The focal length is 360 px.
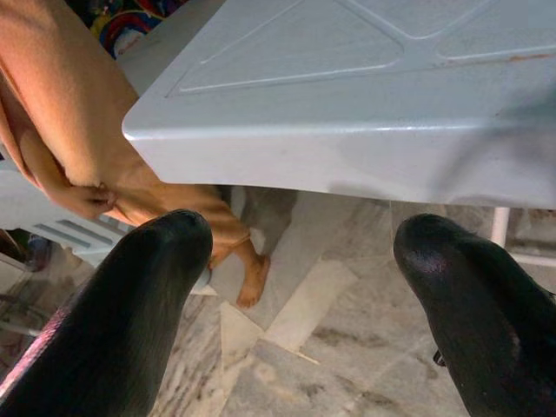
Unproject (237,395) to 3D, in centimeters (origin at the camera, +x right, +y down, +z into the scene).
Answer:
(-10.2, 44.1, 82.8)

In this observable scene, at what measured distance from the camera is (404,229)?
0.101 meters

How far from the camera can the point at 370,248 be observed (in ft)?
2.887

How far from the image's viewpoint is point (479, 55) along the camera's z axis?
0.117 meters

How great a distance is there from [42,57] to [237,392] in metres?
0.763

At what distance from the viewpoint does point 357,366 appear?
2.480 ft

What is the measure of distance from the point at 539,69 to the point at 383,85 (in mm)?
46

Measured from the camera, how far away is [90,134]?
0.508 metres

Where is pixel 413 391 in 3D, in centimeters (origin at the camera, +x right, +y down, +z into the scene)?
(25.8, 35.9, 68.9)

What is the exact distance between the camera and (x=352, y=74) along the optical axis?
14.2cm

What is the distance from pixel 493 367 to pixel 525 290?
0.015m

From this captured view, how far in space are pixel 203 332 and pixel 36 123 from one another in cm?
66.2

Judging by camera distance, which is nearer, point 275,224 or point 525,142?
point 525,142

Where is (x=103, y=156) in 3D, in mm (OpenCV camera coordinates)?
(-270, -78, 536)

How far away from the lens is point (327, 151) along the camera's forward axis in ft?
0.442

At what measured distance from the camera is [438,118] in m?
0.108

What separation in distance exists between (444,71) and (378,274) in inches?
30.23

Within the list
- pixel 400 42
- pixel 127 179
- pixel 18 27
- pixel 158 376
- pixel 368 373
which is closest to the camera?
pixel 158 376

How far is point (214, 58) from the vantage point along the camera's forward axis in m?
0.216

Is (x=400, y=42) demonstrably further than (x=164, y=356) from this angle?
Yes

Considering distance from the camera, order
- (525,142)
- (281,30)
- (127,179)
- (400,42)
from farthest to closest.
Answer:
(127,179), (281,30), (400,42), (525,142)

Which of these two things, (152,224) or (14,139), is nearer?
(152,224)

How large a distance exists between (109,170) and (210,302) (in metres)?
0.547
